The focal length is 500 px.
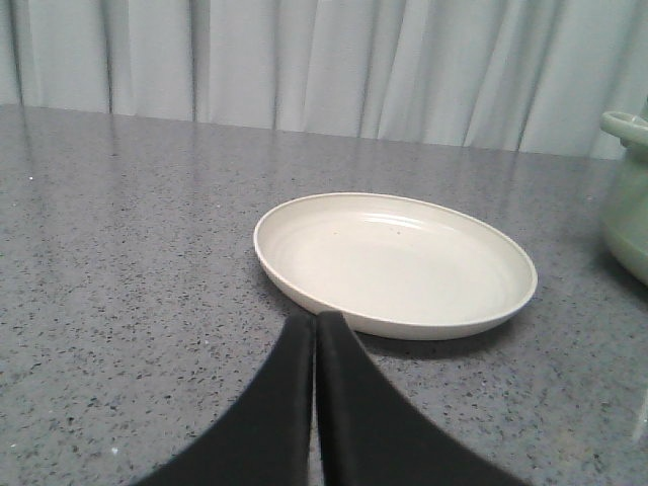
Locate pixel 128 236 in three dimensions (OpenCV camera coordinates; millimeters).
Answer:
(-147, 11, 401)

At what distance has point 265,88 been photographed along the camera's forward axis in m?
0.741

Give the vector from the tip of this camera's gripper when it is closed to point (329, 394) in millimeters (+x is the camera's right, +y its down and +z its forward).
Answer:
(3, -1, -36)

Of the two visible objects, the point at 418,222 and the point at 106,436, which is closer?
the point at 106,436

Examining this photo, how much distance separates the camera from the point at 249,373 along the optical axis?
268 mm

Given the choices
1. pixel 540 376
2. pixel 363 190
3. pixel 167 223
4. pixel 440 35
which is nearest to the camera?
pixel 540 376

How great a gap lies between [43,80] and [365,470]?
81.9 centimetres

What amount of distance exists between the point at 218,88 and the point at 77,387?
1.847 feet

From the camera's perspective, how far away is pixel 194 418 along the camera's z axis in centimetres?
23.8

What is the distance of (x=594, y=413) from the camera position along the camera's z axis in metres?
0.263

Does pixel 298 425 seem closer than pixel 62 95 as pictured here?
Yes

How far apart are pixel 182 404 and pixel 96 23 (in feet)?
2.087

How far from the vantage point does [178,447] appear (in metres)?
0.222

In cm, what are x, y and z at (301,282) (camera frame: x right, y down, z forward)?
(-0.7, 4.2, 34.3)

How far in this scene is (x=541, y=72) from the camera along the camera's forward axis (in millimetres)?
732

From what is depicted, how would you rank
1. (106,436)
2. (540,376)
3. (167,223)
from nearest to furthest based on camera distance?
(106,436) < (540,376) < (167,223)

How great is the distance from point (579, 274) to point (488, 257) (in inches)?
3.31

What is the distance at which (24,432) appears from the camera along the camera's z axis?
222 millimetres

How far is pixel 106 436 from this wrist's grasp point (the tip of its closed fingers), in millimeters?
153

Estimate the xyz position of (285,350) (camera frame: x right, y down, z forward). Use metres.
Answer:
(-0.005, 0.025, 0.096)

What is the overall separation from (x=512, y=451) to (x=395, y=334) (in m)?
0.079

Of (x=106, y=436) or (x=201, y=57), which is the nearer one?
(x=106, y=436)

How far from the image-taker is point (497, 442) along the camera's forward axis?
0.240 m

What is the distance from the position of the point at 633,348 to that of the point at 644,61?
58.4cm

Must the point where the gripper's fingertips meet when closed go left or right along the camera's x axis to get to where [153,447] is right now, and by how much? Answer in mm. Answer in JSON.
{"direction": "left", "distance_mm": 70}

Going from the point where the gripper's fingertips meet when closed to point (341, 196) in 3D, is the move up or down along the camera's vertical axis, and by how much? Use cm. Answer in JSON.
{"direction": "up", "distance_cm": 5.3}

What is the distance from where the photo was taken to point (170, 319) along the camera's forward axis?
0.305 metres
